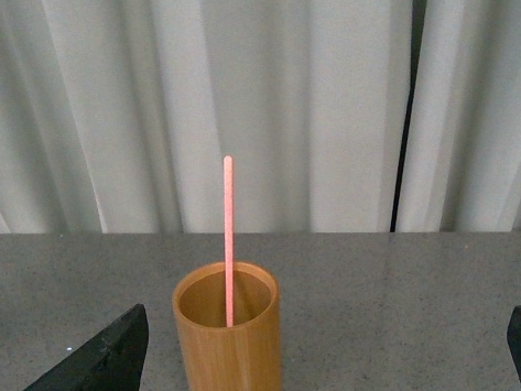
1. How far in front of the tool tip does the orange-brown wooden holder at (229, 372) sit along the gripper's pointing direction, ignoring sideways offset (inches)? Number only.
5.7
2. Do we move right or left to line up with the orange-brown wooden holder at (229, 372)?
left
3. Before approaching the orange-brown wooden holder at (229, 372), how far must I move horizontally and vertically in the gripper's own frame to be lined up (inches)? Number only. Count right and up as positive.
(-1.9, -7.4)
